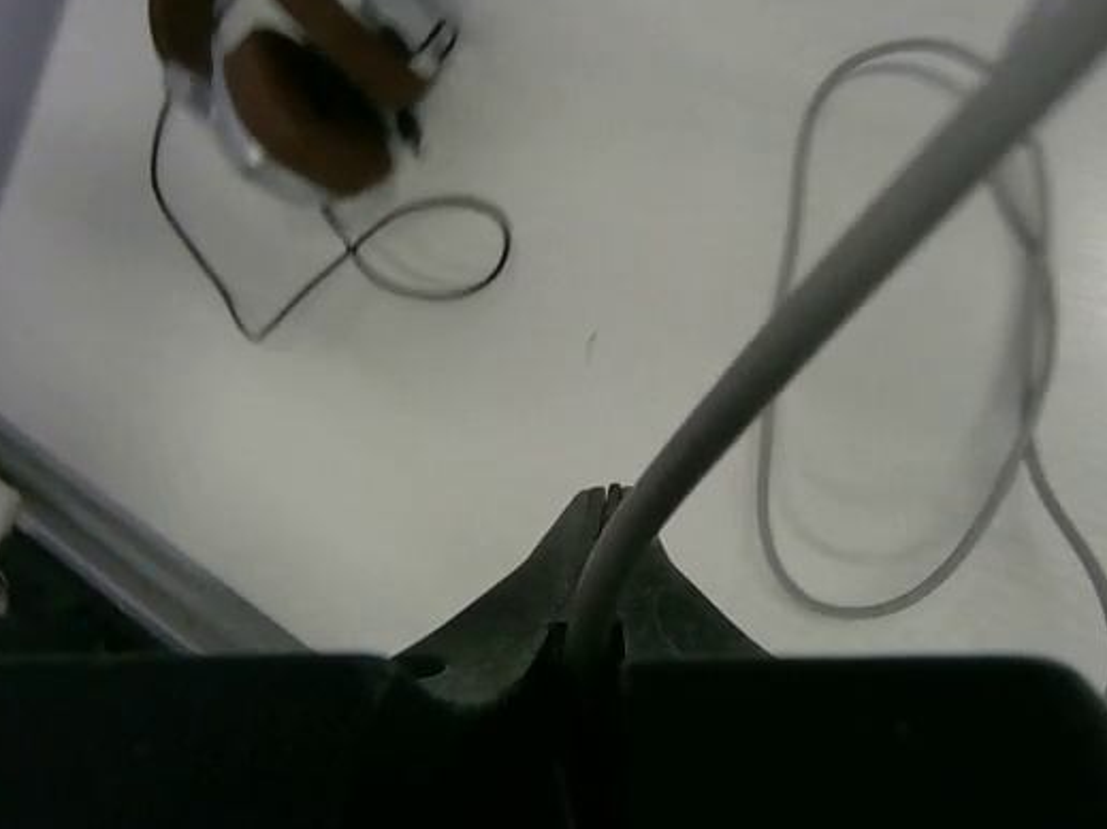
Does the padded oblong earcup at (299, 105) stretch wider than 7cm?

No.

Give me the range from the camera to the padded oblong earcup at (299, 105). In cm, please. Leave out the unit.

34.6

